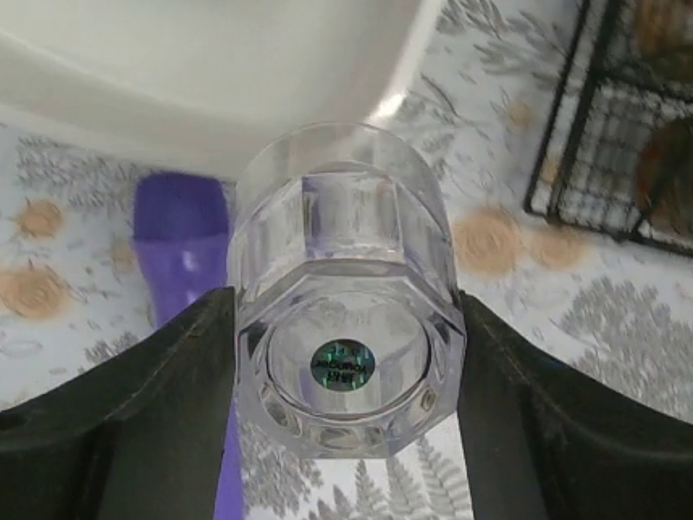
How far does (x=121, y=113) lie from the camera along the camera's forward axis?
28.9cm

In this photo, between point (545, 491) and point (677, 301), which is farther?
point (677, 301)

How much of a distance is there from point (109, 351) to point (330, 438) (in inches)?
9.29

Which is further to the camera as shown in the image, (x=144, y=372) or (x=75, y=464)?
(x=144, y=372)

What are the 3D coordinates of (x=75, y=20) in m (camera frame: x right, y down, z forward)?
(-0.135, -0.119, 0.309)

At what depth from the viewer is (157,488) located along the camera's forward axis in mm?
89

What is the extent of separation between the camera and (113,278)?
333 mm

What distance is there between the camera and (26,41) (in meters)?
0.309

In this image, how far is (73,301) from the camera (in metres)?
0.334

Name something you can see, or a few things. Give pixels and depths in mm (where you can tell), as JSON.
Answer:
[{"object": "clear glass", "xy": [340, 218]}, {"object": "white tub", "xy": [89, 16], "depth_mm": 309}]

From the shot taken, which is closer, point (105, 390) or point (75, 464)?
point (75, 464)

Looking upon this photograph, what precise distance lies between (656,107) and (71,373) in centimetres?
33.9

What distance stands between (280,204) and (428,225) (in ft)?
0.111

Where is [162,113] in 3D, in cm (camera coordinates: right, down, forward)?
(-9.1, -7.2, 31.1)

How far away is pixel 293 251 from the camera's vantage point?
0.130 m

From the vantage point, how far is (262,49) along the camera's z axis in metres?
0.315

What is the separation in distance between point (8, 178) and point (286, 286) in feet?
0.852

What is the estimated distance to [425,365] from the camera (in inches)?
5.19
